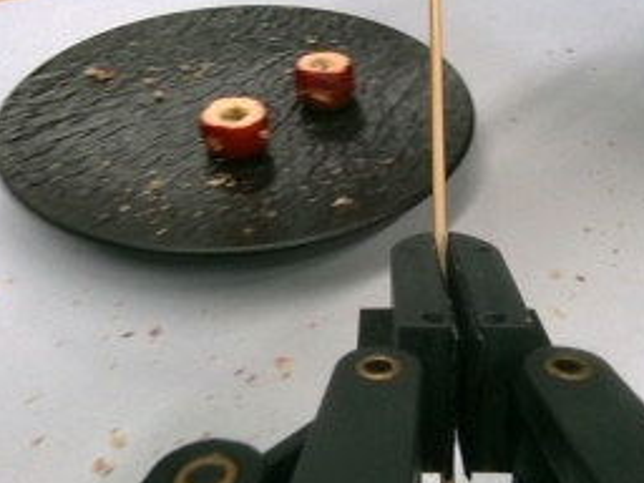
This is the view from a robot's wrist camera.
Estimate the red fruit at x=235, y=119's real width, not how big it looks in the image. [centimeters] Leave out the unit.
2.7
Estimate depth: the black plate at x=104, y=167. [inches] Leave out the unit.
8.8
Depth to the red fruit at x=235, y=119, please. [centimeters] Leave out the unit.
24.0
